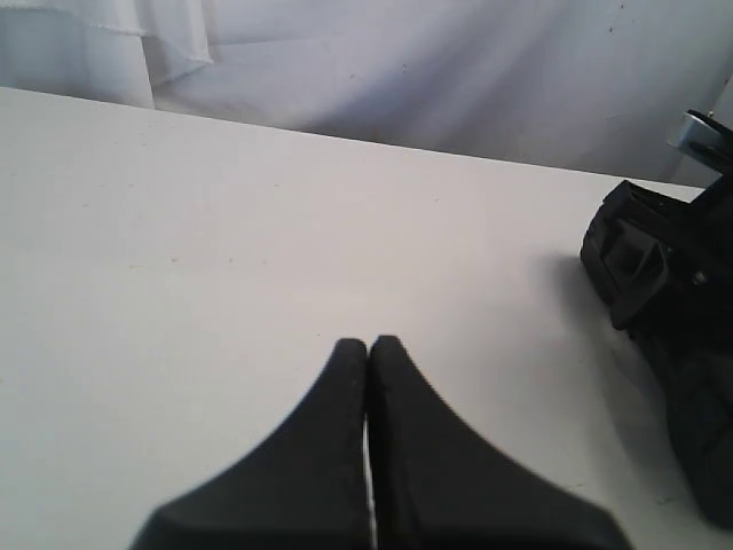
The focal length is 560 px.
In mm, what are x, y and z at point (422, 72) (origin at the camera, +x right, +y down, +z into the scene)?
(83, -254, 811)

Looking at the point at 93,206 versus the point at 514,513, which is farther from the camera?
the point at 93,206

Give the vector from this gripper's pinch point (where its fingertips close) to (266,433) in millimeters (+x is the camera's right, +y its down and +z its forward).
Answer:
(-57, 72, 201)

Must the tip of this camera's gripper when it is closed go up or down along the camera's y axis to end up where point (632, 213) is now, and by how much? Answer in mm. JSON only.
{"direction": "up", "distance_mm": 57}

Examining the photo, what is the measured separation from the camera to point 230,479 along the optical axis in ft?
0.21

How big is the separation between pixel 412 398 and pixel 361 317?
324 millimetres

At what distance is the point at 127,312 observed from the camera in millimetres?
390

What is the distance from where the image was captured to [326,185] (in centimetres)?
58.0

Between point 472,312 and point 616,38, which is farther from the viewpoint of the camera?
point 616,38

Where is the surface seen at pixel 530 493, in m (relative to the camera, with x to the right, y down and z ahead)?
(0.018, 0.027, 0.062)

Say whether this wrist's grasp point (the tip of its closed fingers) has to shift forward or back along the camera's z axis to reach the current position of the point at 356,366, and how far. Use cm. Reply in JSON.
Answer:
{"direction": "back", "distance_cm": 1.9}

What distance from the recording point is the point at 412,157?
2.171 feet

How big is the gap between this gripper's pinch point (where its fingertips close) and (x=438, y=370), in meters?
0.27

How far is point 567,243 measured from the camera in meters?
0.54

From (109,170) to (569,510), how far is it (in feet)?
1.88

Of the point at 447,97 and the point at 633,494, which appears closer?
the point at 633,494

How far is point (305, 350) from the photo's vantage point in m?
0.38

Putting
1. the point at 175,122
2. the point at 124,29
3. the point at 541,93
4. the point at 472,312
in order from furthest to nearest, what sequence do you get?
1. the point at 541,93
2. the point at 124,29
3. the point at 175,122
4. the point at 472,312

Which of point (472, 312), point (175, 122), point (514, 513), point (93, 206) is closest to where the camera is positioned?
point (514, 513)

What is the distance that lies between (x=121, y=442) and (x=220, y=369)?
70 mm

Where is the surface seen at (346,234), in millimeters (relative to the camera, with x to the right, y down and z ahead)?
(-16, -14, 505)

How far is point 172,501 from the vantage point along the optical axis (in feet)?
0.92

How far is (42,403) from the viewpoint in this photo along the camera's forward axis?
0.32 metres

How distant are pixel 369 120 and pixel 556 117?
0.921 ft

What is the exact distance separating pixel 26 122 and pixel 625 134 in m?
0.80

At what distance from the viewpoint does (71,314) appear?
0.38 m

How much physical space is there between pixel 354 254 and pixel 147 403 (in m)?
0.21
